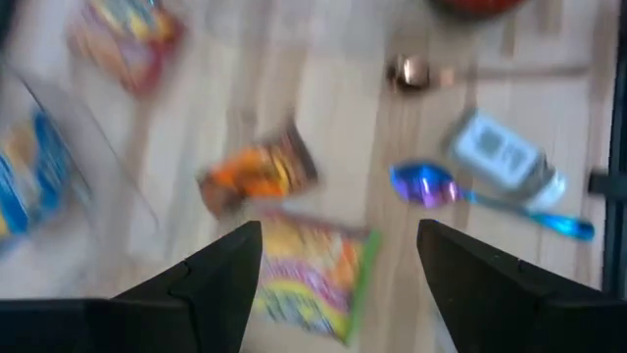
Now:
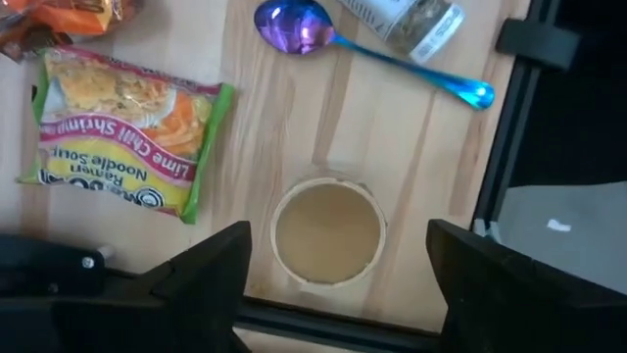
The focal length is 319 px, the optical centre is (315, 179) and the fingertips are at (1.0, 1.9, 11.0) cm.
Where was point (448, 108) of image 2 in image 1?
[555, 242]
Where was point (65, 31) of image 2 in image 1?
[258, 197]
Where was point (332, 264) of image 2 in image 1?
out of view
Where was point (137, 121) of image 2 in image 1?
[314, 263]
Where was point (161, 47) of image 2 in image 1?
[319, 200]
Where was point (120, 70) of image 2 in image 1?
[297, 222]
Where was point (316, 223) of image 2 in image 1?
out of view
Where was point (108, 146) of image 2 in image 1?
[293, 284]
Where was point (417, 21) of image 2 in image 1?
[531, 183]
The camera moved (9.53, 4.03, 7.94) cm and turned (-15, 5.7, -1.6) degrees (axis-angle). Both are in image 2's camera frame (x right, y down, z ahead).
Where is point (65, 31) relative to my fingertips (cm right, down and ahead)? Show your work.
Match in image 1: (258, 197)
Lens distortion: small
Without the rotation = (258, 197) rotated by (15, -5.7, 1.6) degrees = (224, 110)
Disparity in x = 224 - 65 = 159 px
Pixels from centre = 224 - 315 = -91 px
Depth = (focal length * move right - pixels from centre * move ahead) / disparity = (319 * 9.53 - (-91) * 7.94) / 159 = (3040.07 - (-722.54)) / 159 = 3762.61 / 159 = 23.7 cm
Right of the camera ~ -18.9 cm
Down from the camera ~ -11.1 cm
From the fingertips = (right, down, depth) - fingertips = (-18.9, -11.1, 23.7) - (1.0, 1.9, 11.0) = (-19.9, -13.0, 12.7) cm
Would closing now pinch that exact spot? no
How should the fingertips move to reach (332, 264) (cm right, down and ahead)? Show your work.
Match in image 1: out of view, so can't triangulate
Depth ~ 16.3 cm
Right of the camera = (x - centre x) * depth / focal length = (332 - 315) * 16.3 / 319 = 0.9 cm
Down from the camera = (y - centre y) * depth / focal length = (264 - 179) * 16.3 / 319 = 4.3 cm
From the fingertips = (right, down, depth) - fingertips = (0.9, 4.3, 16.3) - (1.0, 1.9, 11.0) = (-0.1, 2.4, 5.3) cm
Would closing now pinch that exact spot? no
